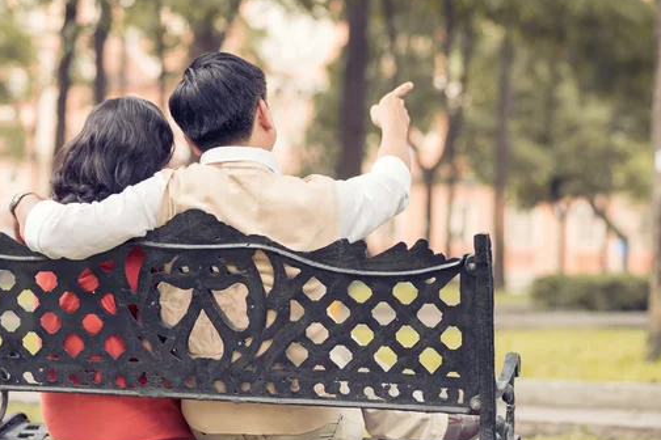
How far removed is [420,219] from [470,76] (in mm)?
29941

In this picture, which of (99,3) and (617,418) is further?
(99,3)

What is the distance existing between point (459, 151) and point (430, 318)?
39.1 feet

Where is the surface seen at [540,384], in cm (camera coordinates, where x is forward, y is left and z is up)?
(713, -131, -103)

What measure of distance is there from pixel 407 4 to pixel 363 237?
690 inches

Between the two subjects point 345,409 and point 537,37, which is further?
point 537,37

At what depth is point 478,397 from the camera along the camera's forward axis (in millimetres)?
3006

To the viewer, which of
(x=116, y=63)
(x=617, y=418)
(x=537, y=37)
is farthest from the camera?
(x=116, y=63)

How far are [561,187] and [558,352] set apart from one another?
20217 millimetres

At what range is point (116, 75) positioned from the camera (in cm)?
5357

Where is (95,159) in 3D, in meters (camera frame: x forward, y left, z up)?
(3.37, 0.70, 0.18)

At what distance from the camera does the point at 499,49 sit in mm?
24096

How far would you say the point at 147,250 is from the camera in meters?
3.10

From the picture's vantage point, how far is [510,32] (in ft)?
49.2

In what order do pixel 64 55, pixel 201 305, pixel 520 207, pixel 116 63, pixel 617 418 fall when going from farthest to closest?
pixel 116 63
pixel 520 207
pixel 64 55
pixel 617 418
pixel 201 305

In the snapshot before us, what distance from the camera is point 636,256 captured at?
190 feet

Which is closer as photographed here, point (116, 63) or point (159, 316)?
point (159, 316)

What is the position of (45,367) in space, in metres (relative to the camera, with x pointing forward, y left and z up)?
(3.26, 0.82, -0.42)

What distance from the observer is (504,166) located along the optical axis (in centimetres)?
2386

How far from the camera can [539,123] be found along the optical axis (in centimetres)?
2819

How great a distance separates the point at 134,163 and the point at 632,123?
19.9 m

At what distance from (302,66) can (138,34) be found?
3061 cm

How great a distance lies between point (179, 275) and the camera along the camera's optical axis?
122 inches
